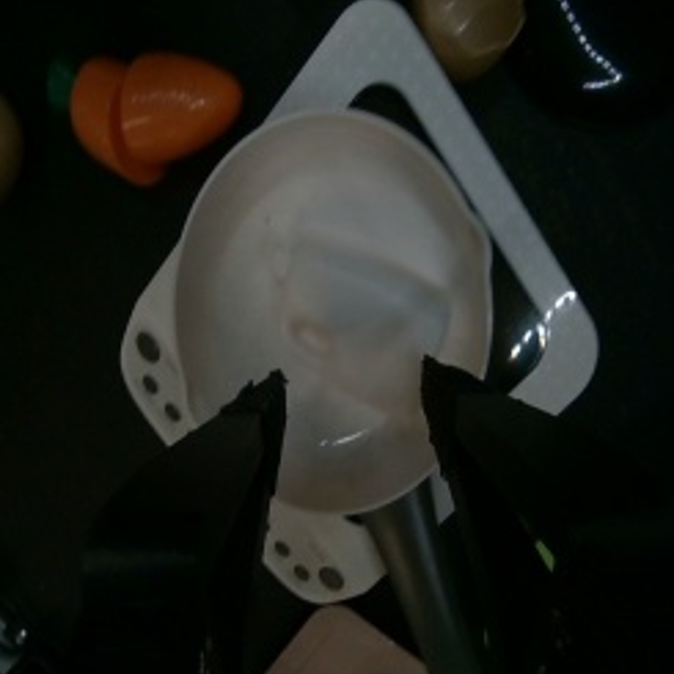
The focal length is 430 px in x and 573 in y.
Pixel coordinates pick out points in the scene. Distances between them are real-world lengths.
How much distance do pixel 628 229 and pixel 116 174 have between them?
0.25 m

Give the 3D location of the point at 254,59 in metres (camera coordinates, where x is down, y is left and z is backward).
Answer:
(-0.098, 0.039, -0.201)

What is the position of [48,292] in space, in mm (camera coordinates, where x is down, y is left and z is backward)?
(-18, 160, -235)

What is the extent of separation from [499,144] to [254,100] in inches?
4.56

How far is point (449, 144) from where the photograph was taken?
17.1 cm

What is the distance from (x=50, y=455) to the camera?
258 millimetres

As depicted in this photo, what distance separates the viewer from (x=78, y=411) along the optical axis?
0.818 feet

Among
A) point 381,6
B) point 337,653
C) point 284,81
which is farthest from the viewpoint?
point 337,653

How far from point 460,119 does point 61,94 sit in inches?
7.49

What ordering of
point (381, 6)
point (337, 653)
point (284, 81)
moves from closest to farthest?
point (381, 6), point (284, 81), point (337, 653)

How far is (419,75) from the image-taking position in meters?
0.17

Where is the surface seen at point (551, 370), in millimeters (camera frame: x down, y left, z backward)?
(11, -98, -197)

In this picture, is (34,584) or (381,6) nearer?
(381,6)

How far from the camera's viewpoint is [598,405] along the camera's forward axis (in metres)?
0.22

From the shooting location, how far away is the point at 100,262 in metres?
0.23

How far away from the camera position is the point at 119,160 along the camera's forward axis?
0.19 m

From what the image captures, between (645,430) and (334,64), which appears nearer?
(334,64)

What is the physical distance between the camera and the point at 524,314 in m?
0.20

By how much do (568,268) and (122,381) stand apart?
24.0cm

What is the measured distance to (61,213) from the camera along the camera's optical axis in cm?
22.4

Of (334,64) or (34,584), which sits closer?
(334,64)

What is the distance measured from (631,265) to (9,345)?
0.33 metres

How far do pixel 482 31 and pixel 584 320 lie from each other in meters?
0.10
